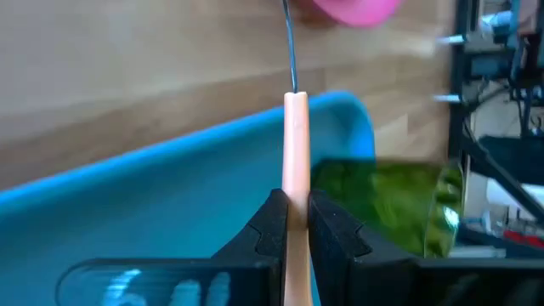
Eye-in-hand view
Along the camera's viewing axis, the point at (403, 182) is 8 inches out.
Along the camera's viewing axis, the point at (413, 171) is 8 inches out.
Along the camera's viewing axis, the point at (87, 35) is 6 inches out.
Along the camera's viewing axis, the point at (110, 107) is 6 inches out.
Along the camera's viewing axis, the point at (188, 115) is 7 inches out.
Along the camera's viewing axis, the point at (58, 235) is 6 inches out.
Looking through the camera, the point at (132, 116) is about 6 inches away.
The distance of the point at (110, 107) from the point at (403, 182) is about 8 inches.
